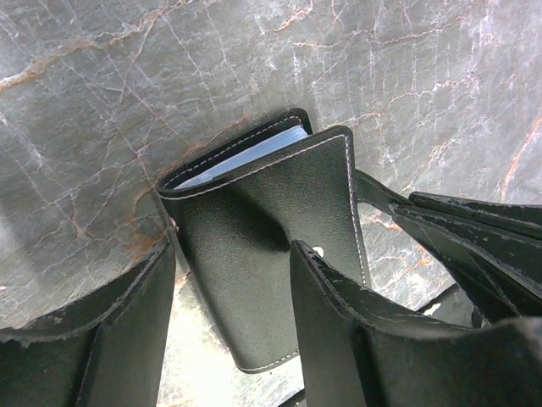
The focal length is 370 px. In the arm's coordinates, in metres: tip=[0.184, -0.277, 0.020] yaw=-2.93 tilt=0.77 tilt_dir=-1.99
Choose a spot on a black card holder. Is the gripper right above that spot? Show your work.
Black card holder: pixel (283, 199)
Spot straight below the gripper: (230, 250)
Error right in the picture ≈ 0.017 m
Error up in the picture ≈ 0.022 m
Picture right, in the arm's axes = (cos(yaw), sin(yaw)) = (cos(-2.93), sin(-2.93)) = (-0.978, -0.210)
Picture up, in the arm's axes = (-sin(yaw), cos(yaw)) = (0.210, -0.978)
Move = error right · picture right + error up · picture up = 0.017 · (-0.978, -0.210) + 0.022 · (0.210, -0.978) = (-0.012, -0.025) m
Target = tip + move = (0.184, -0.277) + (-0.012, -0.025) = (0.172, -0.302) m
Distance to move = √((-0.012)² + (-0.025)²) = 0.028 m
Lined up (within 0.02 m)? 0.028 ≥ 0.02, so no
